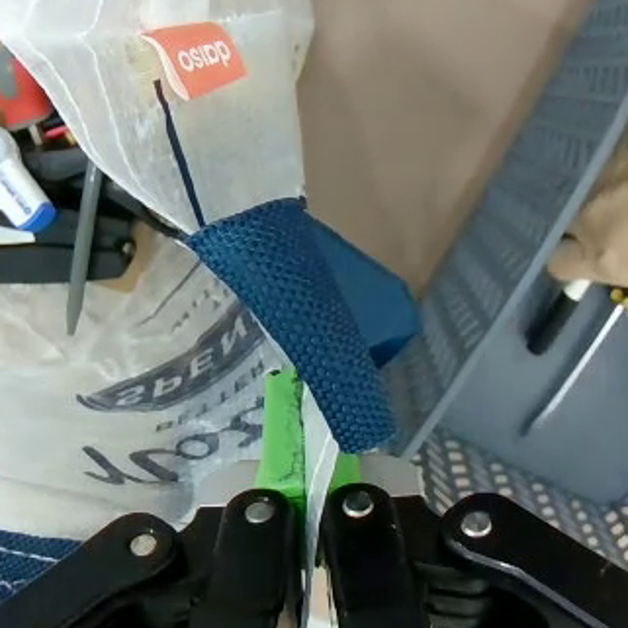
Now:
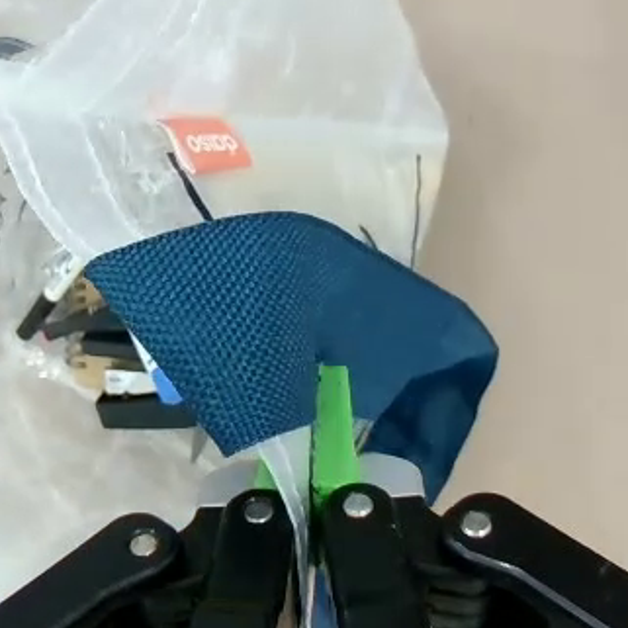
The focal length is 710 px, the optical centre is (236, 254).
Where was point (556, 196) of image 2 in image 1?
[458, 27]
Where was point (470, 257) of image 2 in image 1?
[365, 83]
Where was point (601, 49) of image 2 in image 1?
out of view
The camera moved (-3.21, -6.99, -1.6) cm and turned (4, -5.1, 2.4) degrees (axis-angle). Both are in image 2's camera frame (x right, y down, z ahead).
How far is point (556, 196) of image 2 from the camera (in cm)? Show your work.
Match in image 1: (458, 27)
Lens distortion: too large to triangulate
Depth ≈ 36.4 cm
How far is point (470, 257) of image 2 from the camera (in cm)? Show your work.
Match in image 1: (365, 83)
Lens distortion: too large to triangulate
Depth ≈ 37.7 cm
